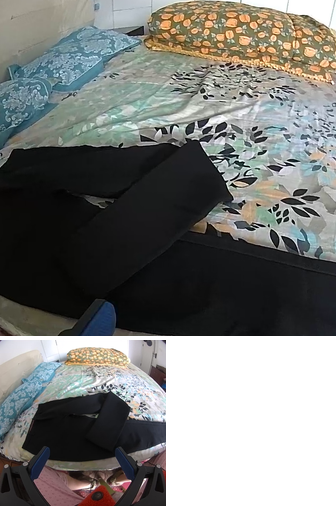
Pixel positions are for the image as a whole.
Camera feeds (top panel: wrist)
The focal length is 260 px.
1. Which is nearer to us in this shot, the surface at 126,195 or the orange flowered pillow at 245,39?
The surface at 126,195.
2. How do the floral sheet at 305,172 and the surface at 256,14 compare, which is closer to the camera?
The floral sheet at 305,172.
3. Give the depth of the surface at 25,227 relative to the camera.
438 millimetres.
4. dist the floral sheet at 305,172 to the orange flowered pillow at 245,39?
777 millimetres.
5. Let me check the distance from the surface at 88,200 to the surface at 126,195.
78 millimetres.
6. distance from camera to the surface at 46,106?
899 millimetres.
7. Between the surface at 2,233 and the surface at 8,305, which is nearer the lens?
The surface at 8,305.
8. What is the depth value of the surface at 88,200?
471 millimetres.
